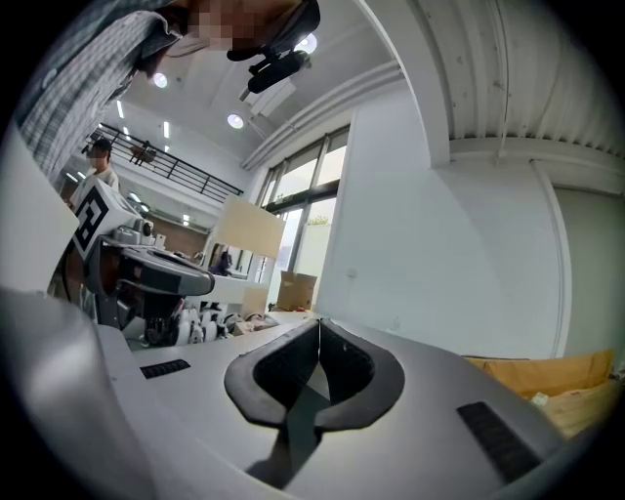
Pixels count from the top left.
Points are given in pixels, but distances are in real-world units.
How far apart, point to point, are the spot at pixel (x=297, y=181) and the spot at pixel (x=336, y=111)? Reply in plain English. Around 1.87m.
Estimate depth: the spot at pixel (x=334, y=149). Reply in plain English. I'd estimate 2.80m.
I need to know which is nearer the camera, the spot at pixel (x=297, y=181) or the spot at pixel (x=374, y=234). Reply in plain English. The spot at pixel (x=374, y=234) is closest.
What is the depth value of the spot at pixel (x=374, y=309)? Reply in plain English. Close to 1.20m.
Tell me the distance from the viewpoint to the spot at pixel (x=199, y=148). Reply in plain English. That's 3.90m.
